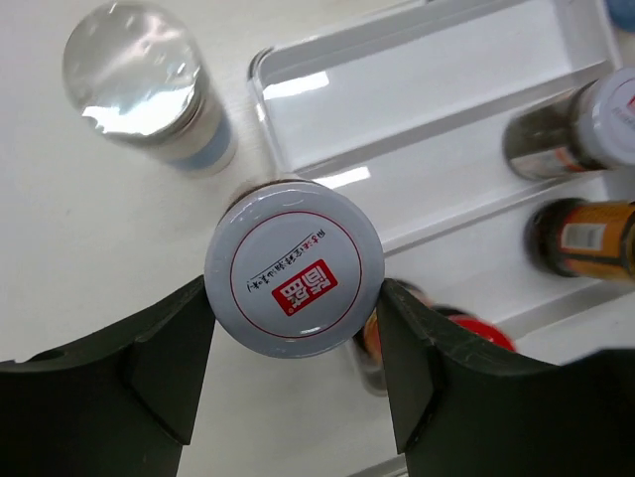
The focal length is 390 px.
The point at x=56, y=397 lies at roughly 57 millimeters from the camera.
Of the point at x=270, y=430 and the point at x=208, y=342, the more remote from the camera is the point at x=270, y=430.
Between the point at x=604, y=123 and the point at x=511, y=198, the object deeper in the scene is the point at x=511, y=198.
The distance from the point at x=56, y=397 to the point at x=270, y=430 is 307 millimeters.
